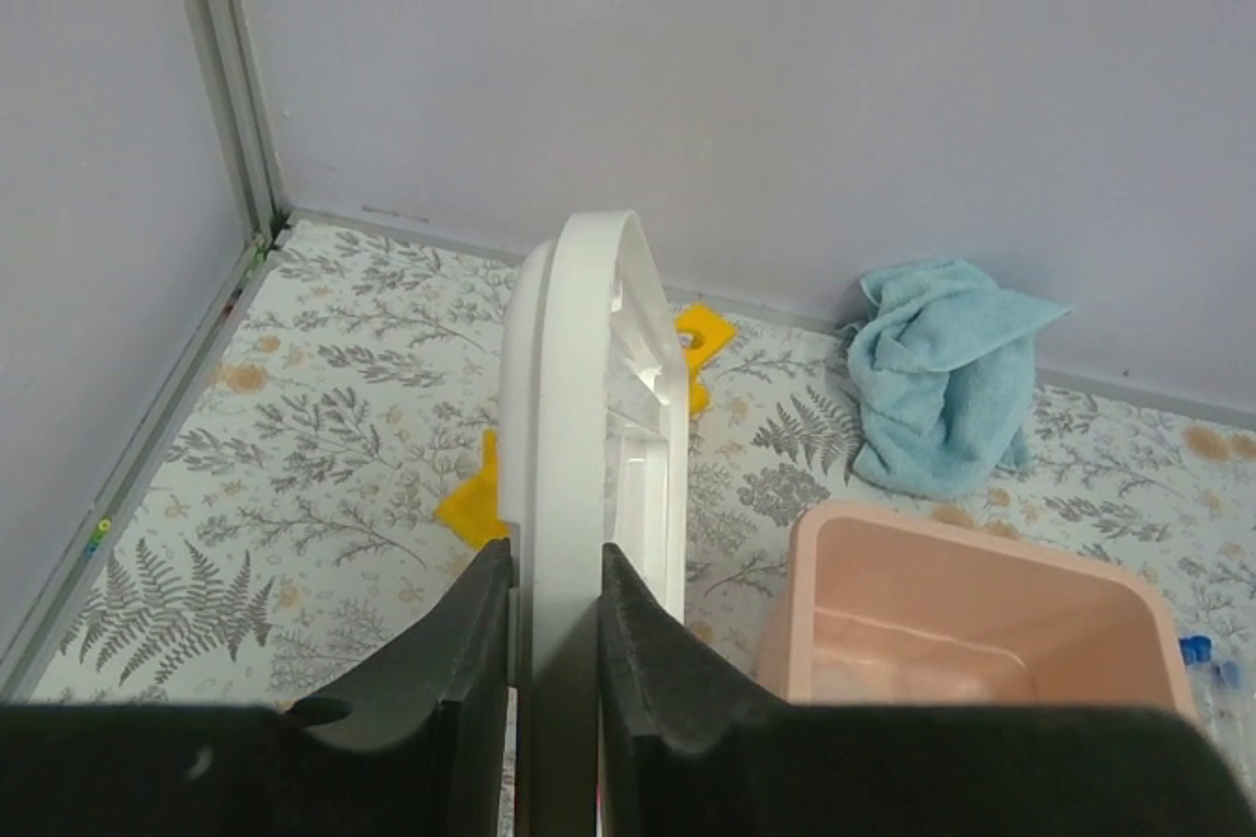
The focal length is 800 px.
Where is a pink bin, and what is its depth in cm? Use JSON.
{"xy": [932, 614], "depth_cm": 50.8}
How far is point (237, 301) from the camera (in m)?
0.695
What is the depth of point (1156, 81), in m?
0.532
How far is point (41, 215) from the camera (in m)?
0.474
